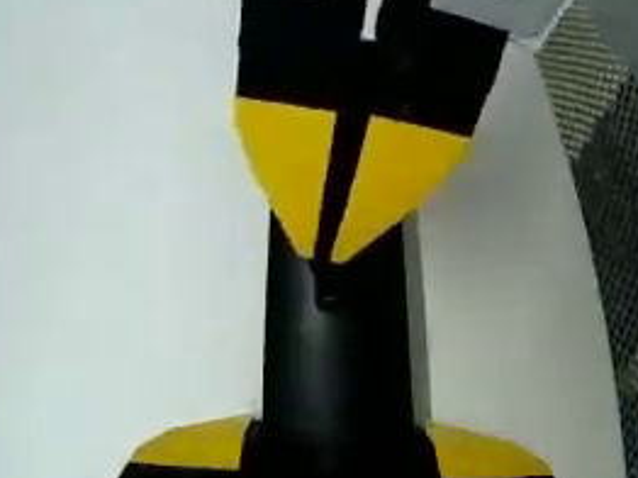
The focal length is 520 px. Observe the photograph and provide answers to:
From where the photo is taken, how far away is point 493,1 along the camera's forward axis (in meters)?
0.079

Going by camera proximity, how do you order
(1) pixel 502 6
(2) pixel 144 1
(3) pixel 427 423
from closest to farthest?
(1) pixel 502 6, (3) pixel 427 423, (2) pixel 144 1

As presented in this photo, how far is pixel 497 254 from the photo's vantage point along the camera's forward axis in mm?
148

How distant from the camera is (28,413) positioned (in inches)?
5.23

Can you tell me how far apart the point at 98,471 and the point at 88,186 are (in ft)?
0.305

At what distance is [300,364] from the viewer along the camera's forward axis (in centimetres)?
12.8

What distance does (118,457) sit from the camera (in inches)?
5.05

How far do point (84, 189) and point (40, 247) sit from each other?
0.026 m

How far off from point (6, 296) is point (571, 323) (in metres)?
0.177

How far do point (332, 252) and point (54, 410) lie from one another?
0.096m

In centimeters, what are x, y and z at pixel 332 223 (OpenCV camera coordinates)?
(0.3, -0.4, 12.5)

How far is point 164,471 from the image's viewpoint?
8.1cm

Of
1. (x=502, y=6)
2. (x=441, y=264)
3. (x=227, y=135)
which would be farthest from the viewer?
(x=227, y=135)

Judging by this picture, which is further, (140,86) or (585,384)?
(140,86)

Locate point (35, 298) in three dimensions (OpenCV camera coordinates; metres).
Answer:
(-0.091, 0.022, 0.148)

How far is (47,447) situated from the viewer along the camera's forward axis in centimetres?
12.9

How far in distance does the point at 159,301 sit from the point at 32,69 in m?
0.125

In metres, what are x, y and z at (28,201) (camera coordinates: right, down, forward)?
(-0.104, -0.010, 0.163)

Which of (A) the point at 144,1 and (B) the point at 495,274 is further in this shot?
(A) the point at 144,1

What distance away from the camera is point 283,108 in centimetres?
9.7

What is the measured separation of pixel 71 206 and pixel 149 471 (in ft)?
0.359

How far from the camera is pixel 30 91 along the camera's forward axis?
18.4 cm
